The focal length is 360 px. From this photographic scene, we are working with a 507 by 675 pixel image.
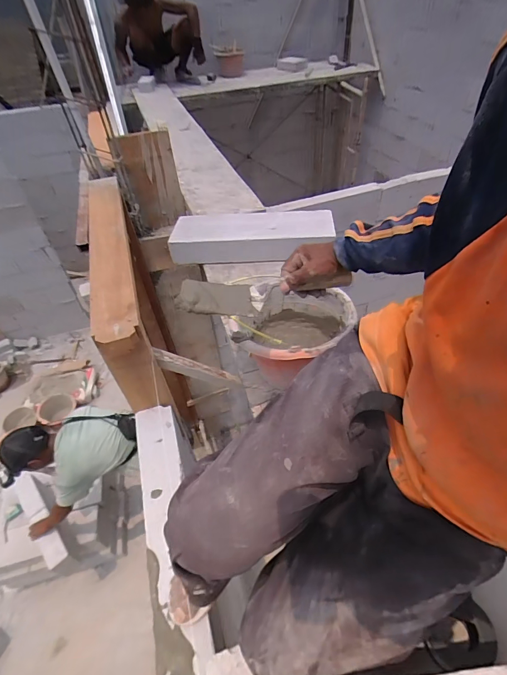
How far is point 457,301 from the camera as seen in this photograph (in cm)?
26.4

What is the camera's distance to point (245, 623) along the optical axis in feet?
1.516

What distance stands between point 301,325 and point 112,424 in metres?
1.290

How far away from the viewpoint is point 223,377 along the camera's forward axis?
45.80 inches

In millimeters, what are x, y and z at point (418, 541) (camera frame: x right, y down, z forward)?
(189, 233, 414)

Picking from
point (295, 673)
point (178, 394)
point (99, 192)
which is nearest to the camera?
point (295, 673)

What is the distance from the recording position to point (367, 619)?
0.404 m

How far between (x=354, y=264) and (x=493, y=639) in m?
0.543

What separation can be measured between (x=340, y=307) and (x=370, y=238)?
0.381 metres

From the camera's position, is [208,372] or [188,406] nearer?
[208,372]

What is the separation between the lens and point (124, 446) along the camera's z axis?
71.02 inches

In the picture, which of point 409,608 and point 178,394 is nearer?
point 409,608

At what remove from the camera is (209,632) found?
68.6 centimetres

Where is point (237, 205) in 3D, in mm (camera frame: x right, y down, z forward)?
(-70, -600, 1633)

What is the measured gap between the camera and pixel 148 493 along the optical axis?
35.26 inches

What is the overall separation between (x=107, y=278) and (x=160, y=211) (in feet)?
2.871

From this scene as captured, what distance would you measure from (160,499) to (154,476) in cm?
6.6

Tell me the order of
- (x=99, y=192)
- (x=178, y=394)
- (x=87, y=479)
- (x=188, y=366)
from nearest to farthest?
(x=188, y=366)
(x=99, y=192)
(x=87, y=479)
(x=178, y=394)

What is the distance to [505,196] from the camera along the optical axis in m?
0.210

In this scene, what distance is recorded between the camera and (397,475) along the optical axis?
43.5 cm

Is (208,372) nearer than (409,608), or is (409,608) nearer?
(409,608)

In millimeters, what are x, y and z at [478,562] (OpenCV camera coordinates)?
(262, 261, 419)

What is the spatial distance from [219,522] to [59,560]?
2.313 metres
